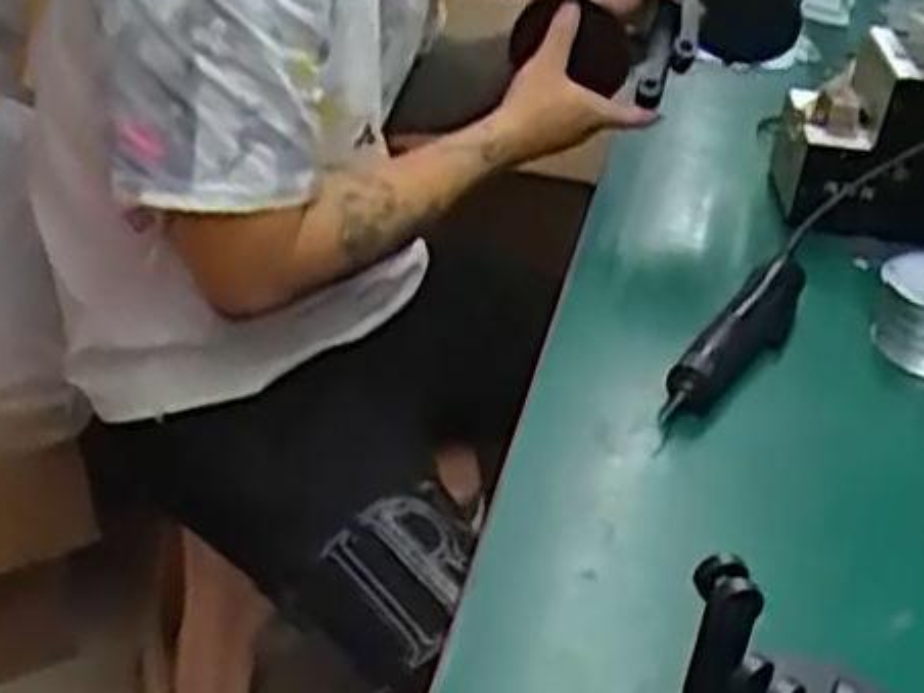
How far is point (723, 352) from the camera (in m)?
0.907
